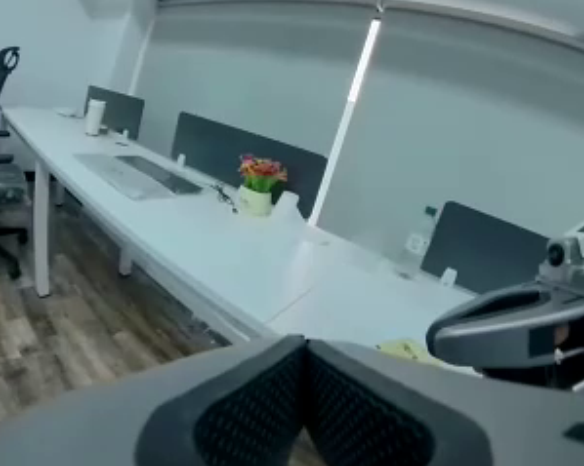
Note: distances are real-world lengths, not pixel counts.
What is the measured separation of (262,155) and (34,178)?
2.655 meters

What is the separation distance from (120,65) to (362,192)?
2002 millimetres

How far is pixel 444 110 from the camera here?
39.93 inches

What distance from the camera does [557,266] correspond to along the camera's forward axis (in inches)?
6.98

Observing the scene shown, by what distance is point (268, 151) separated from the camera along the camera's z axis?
3.501 ft

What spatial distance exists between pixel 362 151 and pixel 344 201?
236 mm

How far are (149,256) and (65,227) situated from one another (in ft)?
6.028

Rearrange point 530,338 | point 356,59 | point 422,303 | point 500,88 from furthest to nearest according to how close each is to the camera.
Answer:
point 356,59
point 500,88
point 422,303
point 530,338

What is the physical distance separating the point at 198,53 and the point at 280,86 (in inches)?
28.31

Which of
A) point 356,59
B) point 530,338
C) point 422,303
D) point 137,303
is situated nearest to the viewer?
point 530,338

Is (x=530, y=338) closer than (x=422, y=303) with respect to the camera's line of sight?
Yes

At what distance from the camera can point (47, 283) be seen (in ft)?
4.016

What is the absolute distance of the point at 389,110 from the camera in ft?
3.683

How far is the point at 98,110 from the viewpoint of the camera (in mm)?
1328

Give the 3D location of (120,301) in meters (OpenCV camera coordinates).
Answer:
(-0.901, 0.376, 1.440)

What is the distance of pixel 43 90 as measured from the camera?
6.427 ft

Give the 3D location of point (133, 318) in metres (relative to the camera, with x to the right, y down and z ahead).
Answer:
(-0.780, 0.438, 1.365)

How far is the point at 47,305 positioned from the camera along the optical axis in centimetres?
119.1

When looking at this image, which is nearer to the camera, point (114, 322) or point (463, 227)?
point (463, 227)

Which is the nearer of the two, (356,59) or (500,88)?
(500,88)

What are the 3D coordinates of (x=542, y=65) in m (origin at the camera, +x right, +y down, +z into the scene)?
(0.950, -0.611, 0.793)

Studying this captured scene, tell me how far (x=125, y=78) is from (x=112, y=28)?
463 millimetres

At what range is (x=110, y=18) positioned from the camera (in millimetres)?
1804
